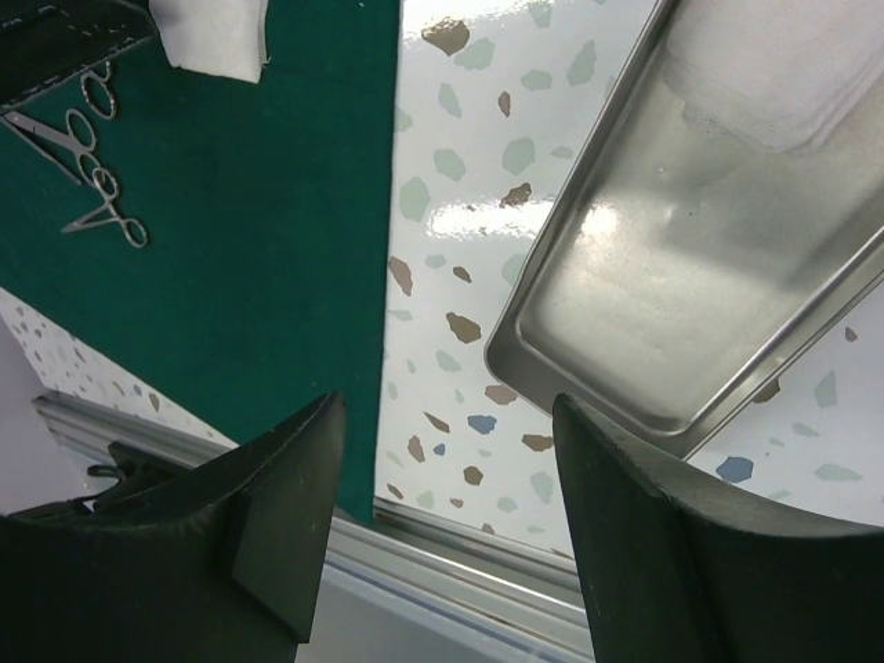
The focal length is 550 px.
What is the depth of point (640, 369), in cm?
22.4
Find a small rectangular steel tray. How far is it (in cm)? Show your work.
Location: (695, 258)
Opposite edges: (571, 174), (843, 313)
Size in the image = √((843 − 571)² + (313 − 174)²) = 305 px
True size ≈ 10.0 cm
Distance = focal length × true size ÷ size in the image = 550 × 10.0 ÷ 305 = 18.0 cm
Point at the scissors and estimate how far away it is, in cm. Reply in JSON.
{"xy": [105, 185], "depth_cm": 36.9}
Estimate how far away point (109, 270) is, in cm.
42.6
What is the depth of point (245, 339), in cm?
36.9
